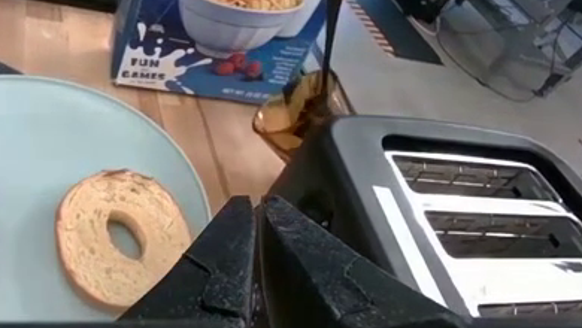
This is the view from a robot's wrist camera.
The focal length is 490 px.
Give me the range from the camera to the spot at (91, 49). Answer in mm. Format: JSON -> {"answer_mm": 493}
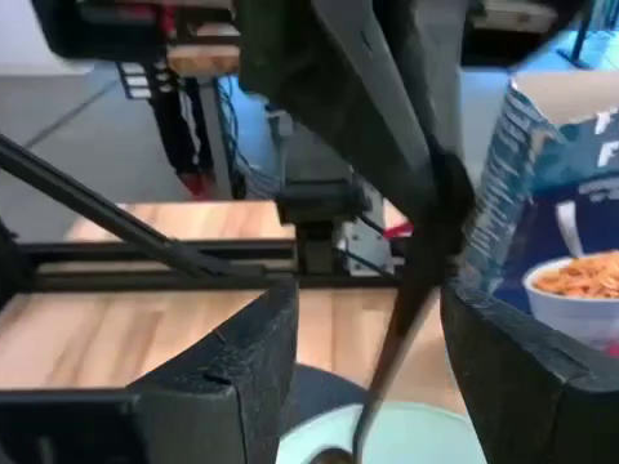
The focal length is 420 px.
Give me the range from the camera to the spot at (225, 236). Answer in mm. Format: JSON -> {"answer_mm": 586}
